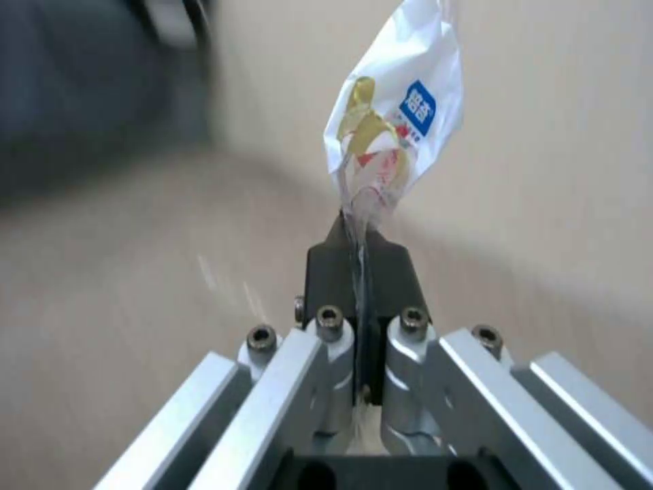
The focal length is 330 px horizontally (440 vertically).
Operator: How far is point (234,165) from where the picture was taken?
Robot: 91.1 cm
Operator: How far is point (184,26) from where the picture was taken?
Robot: 75.1 cm
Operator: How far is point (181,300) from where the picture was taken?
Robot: 48.3 cm
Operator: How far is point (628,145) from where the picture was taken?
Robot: 55.4 cm
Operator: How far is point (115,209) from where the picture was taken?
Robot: 65.9 cm
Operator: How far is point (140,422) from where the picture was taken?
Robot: 33.9 cm
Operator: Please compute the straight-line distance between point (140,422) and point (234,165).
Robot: 64.8 cm
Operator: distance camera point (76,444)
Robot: 31.5 cm
